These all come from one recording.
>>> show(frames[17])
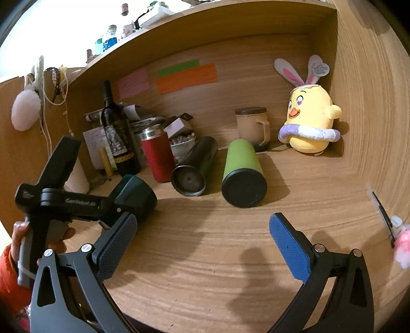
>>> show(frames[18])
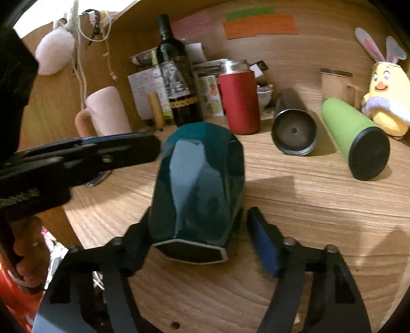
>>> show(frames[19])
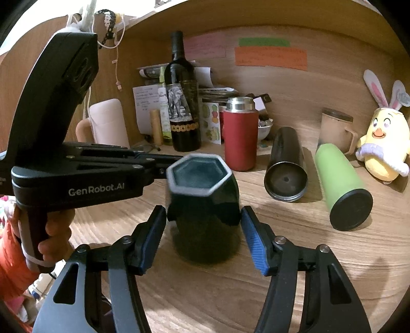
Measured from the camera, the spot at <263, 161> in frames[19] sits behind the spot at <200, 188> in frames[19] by 8.4 inches.
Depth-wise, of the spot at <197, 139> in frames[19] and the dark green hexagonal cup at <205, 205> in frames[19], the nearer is the dark green hexagonal cup at <205, 205> in frames[19].
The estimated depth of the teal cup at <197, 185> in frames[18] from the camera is 3.2 inches.
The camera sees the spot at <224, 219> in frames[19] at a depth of 4.3 inches.
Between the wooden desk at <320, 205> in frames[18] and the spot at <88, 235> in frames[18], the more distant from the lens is the spot at <88, 235> in frames[18].
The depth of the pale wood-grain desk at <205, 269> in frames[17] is 5.8 inches.
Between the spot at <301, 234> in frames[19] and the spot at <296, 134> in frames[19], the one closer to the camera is the spot at <301, 234> in frames[19].
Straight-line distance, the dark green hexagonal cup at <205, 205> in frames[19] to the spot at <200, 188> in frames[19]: 0.4 inches.
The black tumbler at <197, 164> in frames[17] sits 11.0 inches from the camera.
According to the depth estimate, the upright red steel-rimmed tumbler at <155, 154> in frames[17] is 13.0 inches from the camera.
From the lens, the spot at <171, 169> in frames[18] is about 3.6 inches away.
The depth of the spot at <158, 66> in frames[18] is 11.6 inches.
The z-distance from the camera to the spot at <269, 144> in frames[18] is 8.7 inches.
